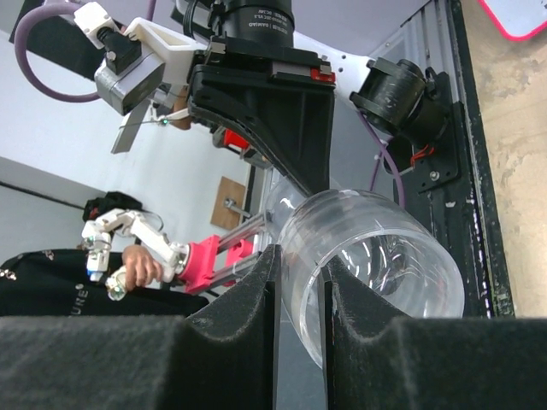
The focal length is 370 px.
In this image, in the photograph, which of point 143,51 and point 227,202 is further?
point 227,202

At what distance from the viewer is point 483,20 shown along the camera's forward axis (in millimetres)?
546

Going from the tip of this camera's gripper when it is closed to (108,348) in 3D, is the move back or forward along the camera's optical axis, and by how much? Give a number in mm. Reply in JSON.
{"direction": "back", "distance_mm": 116}

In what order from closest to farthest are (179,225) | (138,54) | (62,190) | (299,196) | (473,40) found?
(138,54), (299,196), (473,40), (62,190), (179,225)

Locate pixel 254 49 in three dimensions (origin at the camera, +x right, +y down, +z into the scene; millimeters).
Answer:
(-12, -103, 248)

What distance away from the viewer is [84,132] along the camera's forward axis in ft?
8.652

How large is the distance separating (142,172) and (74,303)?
5.944 ft

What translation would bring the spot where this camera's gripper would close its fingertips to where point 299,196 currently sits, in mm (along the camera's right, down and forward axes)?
(10, -25, 145)

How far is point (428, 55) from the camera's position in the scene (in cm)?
62.4

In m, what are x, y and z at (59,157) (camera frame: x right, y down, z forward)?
(-1.390, -0.308, 2.530)

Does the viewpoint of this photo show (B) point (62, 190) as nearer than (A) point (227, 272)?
No

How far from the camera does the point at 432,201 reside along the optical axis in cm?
50.5

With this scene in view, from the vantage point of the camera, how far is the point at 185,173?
9.584 feet

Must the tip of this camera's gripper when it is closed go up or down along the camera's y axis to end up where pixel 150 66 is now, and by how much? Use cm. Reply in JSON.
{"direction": "up", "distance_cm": 11.0}

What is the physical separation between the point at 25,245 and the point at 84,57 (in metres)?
1.749

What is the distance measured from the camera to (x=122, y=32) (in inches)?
9.78

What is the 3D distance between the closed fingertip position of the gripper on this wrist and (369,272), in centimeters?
4.9

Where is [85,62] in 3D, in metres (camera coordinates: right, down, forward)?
(-0.545, -0.413, 1.126)

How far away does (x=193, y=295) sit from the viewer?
1.161m

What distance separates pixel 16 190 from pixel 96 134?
597mm

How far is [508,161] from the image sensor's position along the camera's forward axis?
1.412 ft

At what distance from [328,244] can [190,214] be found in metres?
2.792

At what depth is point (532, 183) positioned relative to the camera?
1.294 ft

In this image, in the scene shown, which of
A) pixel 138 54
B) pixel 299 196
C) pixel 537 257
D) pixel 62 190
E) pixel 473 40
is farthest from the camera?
pixel 62 190

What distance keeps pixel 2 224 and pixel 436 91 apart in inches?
103.67

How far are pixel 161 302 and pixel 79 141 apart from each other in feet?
6.229

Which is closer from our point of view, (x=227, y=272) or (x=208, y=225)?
(x=227, y=272)
